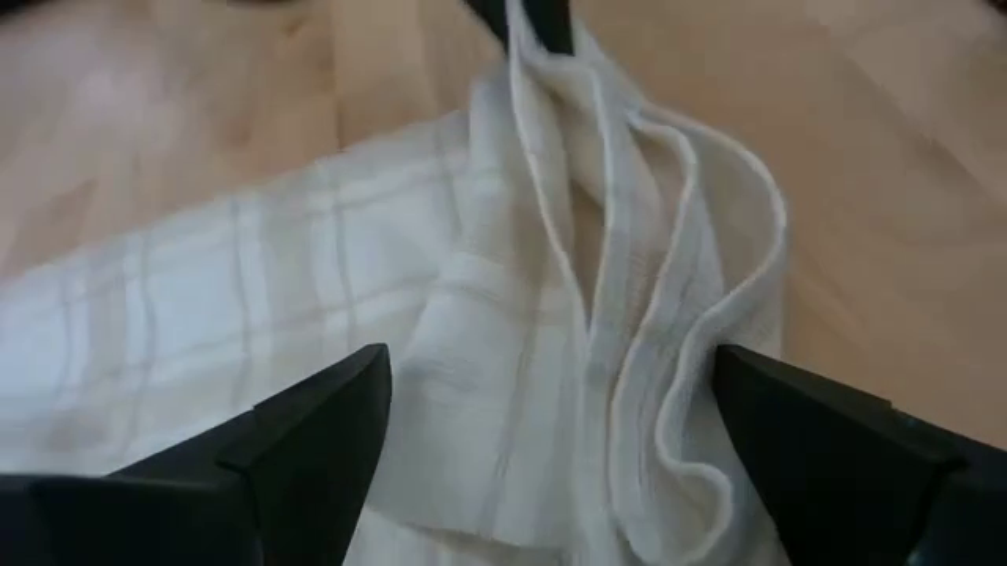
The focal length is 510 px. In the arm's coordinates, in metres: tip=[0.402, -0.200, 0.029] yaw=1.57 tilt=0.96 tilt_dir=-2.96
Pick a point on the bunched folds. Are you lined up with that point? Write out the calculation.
Bunched folds: pixel (631, 315)
Spot straight below the gripper: (567, 406)
Offset right in the image ≈ 0.018 m
Offset up in the image ≈ 0.018 m
Image right, in the arm's axes = (cos(yaw), sin(yaw)) = (cos(1.57), sin(1.57)) = (0.001, 1.000)
Image up, in the arm's axes = (-sin(yaw), cos(yaw)) = (-1.000, 0.001)
Move = offset right * image right + offset up * image up = 0.018 * (0.001, 1.000) + 0.018 * (-1.000, 0.001) = (-0.018, 0.018) m
Goal = tip + move = (0.402, -0.200) + (-0.018, 0.018) = (0.384, -0.182) m
Distance to move = sqrt((-0.018)^2 + 0.018^2) = 0.025 m
Lined up (within 0.02 m)? 0.025 >= 0.02, so no
